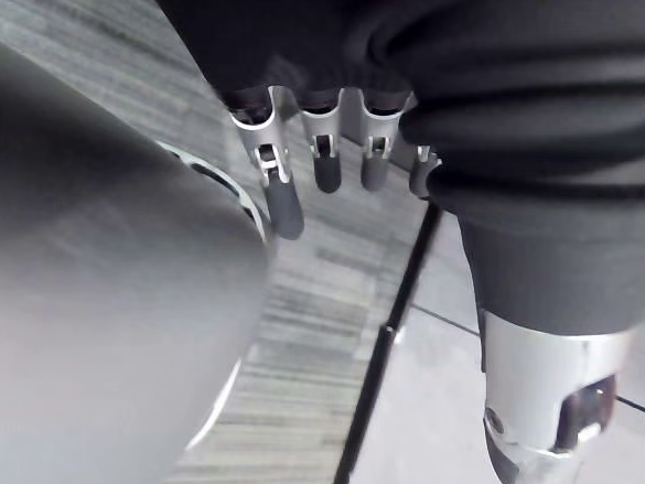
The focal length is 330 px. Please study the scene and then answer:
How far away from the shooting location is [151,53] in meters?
0.60

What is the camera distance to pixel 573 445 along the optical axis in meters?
0.07

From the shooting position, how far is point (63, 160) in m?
0.10

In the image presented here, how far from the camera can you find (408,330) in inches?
30.80

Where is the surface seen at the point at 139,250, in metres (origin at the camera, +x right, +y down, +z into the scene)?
(-0.058, 0.003, 0.108)

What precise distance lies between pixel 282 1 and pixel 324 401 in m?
0.84

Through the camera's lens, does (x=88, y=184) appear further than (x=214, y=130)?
No

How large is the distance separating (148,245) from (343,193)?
652 millimetres

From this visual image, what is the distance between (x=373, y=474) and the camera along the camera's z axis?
72.8 centimetres

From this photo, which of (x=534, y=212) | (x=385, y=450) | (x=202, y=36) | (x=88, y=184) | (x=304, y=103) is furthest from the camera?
(x=385, y=450)

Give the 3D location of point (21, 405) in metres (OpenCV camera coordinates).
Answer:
(-0.079, 0.043, 0.087)

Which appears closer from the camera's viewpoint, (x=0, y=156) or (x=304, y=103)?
(x=0, y=156)

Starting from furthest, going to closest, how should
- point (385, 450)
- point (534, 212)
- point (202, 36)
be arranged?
point (385, 450), point (202, 36), point (534, 212)

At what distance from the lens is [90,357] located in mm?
96

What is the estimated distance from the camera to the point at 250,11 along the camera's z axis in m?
0.07

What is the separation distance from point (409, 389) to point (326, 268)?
0.33 meters

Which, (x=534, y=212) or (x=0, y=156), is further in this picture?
(x=0, y=156)

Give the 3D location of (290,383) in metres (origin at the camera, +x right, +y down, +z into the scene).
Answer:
(-0.071, 0.322, 0.748)

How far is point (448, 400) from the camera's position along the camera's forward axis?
62.8 centimetres

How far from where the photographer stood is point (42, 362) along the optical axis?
89mm

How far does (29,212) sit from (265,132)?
0.08 m

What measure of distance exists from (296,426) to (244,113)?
0.80m

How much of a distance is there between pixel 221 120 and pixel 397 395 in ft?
2.27
